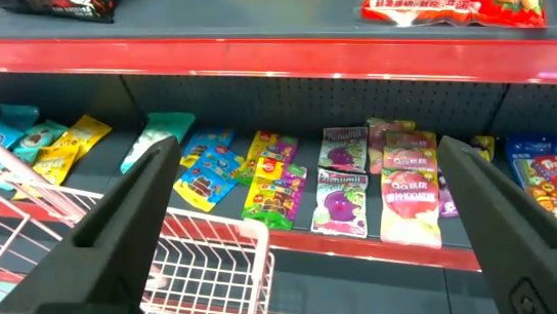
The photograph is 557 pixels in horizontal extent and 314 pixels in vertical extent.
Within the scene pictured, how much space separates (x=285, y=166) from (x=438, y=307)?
1.966 ft

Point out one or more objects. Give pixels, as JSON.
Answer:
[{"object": "cart", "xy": [214, 269]}]

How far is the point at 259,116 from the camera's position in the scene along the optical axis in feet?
2.857

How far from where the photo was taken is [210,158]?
80.2cm

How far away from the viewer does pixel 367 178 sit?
0.718 m

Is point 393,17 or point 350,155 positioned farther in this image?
point 350,155

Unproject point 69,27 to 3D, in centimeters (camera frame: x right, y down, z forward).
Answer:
(-27.6, -17.1, 44.6)

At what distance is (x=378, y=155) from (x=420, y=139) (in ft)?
0.365

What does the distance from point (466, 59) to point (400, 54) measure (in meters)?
0.064

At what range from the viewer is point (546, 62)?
314 millimetres

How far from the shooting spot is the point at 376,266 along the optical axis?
980 mm

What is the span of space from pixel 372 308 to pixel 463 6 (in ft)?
2.740

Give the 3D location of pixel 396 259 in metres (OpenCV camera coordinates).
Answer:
(0.231, 0.199, 0.636)

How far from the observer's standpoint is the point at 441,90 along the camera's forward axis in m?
0.716

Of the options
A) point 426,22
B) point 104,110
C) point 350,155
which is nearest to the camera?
point 426,22

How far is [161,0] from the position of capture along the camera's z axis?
475mm

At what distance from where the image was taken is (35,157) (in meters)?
0.908

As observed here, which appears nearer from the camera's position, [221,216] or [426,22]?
[426,22]
